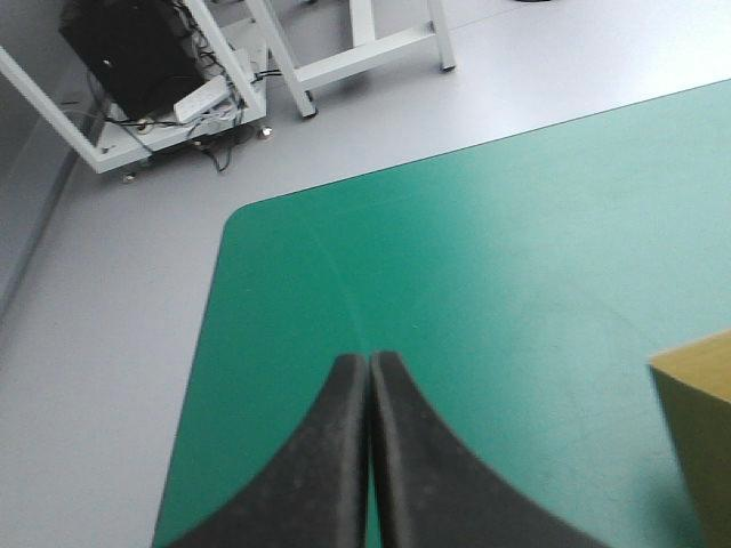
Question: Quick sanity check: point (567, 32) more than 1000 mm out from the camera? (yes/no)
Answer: yes

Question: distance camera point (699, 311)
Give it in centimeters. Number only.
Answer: 43.5

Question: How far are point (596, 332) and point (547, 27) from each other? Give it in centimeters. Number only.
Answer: 208.9

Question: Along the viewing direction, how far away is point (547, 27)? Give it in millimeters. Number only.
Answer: 2240

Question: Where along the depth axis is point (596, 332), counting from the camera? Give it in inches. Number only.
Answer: 17.7

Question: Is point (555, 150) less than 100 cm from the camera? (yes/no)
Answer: yes

